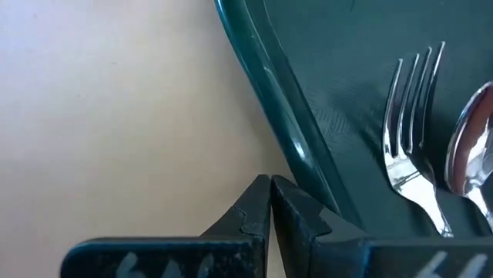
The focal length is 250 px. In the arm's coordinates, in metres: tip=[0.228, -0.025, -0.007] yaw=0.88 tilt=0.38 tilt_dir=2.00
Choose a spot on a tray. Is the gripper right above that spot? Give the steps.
Tray: at (319, 47)
Going straight down, the gripper lands at: (264, 179)
Offset right in the image ≈ 0.028 m
Offset up in the image ≈ 0.066 m
Image right, in the arm's axes = (cos(yaw), sin(yaw)) = (cos(0.88), sin(0.88)) = (0.637, 0.771)
Image up, in the arm's axes = (-sin(yaw), cos(yaw)) = (-0.771, 0.637)
Move = offset right * image right + offset up * image up = 0.028 * (0.637, 0.771) + 0.066 * (-0.771, 0.637) = (-0.033, 0.064) m
Goal = tip + move = (0.228, -0.025) + (-0.033, 0.064) = (0.195, 0.039) m
Length of the move = sqrt((-0.033)^2 + 0.064^2) = 0.072 m
Lined up (within 0.02 m)? 0.072 >= 0.02, so no
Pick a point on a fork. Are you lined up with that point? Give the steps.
Fork: at (413, 186)
Going straight down, the gripper lands at: (264, 179)
Offset right in the image ≈ 0.083 m
Offset up in the image ≈ -0.006 m
Image right, in the arm's axes = (cos(yaw), sin(yaw)) = (cos(0.88), sin(0.88)) = (0.637, 0.771)
Image up, in the arm's axes = (-sin(yaw), cos(yaw)) = (-0.771, 0.637)
Move = offset right * image right + offset up * image up = 0.083 * (0.637, 0.771) + (-0.006) * (-0.771, 0.637) = (0.057, 0.060) m
Goal = tip + move = (0.228, -0.025) + (0.057, 0.060) = (0.285, 0.035) m
Length of the move = sqrt(0.057^2 + 0.060^2) = 0.083 m
Lined up (within 0.02 m)? 0.083 >= 0.02, so no
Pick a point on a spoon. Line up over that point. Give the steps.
Spoon: at (470, 153)
Going straight down, the gripper lands at: (264, 179)
Offset right in the image ≈ 0.108 m
Offset up in the image ≈ 0.012 m
Image right, in the arm's axes = (cos(yaw), sin(yaw)) = (cos(0.88), sin(0.88)) = (0.637, 0.771)
Image up, in the arm's axes = (-sin(yaw), cos(yaw)) = (-0.771, 0.637)
Move = offset right * image right + offset up * image up = 0.108 * (0.637, 0.771) + 0.012 * (-0.771, 0.637) = (0.060, 0.091) m
Goal = tip + move = (0.228, -0.025) + (0.060, 0.091) = (0.288, 0.066) m
Length of the move = sqrt(0.060^2 + 0.091^2) = 0.109 m
Lined up before the move (within 0.02 m)? 0.109 >= 0.02, so no
